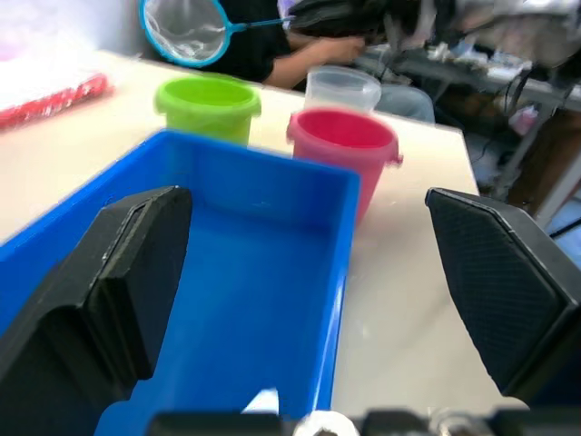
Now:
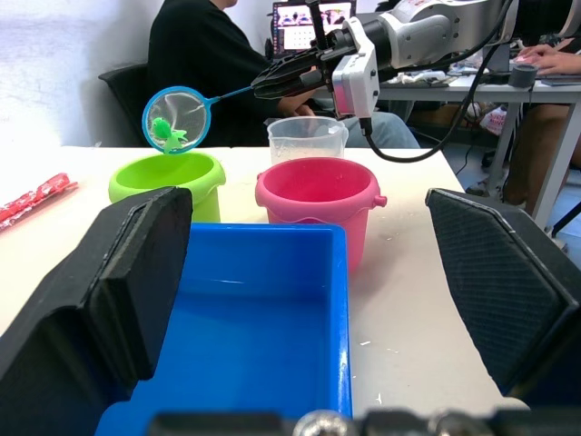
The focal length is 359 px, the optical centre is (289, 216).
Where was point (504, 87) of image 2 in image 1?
[541, 86]
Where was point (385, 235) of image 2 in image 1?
[392, 199]
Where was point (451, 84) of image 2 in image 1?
[490, 73]
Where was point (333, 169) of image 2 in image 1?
[360, 124]
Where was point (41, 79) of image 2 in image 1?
out of view
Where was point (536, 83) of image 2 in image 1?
[575, 89]
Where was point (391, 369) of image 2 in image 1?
[371, 300]
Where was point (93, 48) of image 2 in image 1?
out of view
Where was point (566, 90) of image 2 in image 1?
out of view
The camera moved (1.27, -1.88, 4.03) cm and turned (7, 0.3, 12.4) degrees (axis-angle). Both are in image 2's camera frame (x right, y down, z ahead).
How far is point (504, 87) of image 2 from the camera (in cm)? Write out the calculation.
Same point in image 1: (541, 86)
Lens distortion: too large to triangulate
Depth by eye: about 98.3 cm
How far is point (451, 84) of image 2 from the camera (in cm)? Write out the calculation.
Same point in image 1: (490, 73)
Lens distortion: small
Without the rotation = (490, 73) rotated by (-7, -0.3, -12.4) degrees = (449, 85)
Parallax in x = 449 - 451 = -2 px, too small to triangulate
Depth by eye: about 103.0 cm
